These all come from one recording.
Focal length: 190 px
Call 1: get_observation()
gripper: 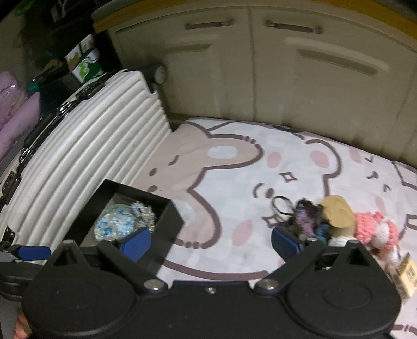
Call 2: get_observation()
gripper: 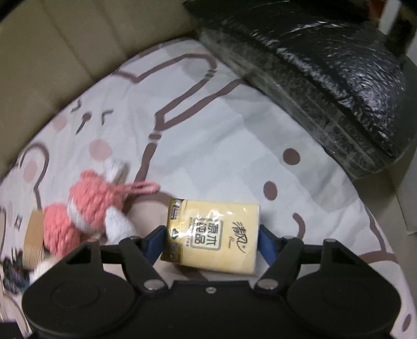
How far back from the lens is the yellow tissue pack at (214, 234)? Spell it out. thirteen centimetres
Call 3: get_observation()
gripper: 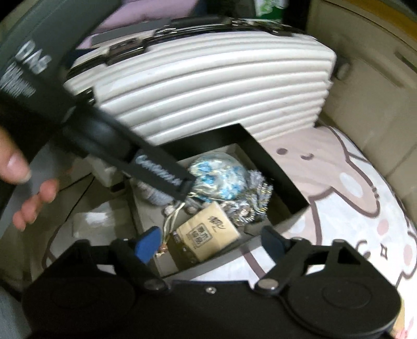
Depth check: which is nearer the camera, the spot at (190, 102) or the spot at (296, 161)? the spot at (190, 102)
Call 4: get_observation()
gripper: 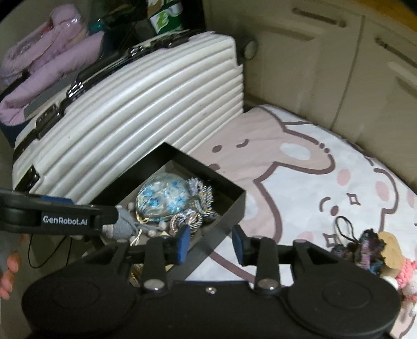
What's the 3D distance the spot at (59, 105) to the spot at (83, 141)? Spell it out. thirteen centimetres
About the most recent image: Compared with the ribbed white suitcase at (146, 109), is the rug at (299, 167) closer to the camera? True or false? false
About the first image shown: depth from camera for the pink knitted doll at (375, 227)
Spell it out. twenty-three centimetres
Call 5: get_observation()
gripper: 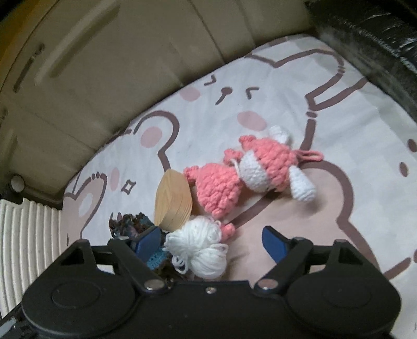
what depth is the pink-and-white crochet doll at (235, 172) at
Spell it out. nineteen centimetres
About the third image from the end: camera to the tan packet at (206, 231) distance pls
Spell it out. twenty-three centimetres
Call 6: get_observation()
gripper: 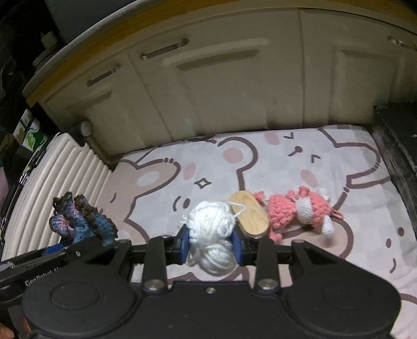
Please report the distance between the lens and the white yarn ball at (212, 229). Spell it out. thirteen centimetres
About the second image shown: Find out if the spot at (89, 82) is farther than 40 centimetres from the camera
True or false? false
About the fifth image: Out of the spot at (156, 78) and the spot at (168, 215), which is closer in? the spot at (168, 215)
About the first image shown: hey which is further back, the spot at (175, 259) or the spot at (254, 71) the spot at (254, 71)
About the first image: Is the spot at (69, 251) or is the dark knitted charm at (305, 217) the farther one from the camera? the dark knitted charm at (305, 217)
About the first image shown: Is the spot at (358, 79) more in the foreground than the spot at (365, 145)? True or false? true
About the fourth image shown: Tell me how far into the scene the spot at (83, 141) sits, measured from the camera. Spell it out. twenty-one centimetres
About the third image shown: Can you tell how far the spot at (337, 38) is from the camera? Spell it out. twenty-eight centimetres
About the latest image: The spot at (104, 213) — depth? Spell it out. forty-four centimetres
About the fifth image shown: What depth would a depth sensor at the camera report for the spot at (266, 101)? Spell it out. twenty-five centimetres
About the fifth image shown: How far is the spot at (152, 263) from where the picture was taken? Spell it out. eighteen centimetres
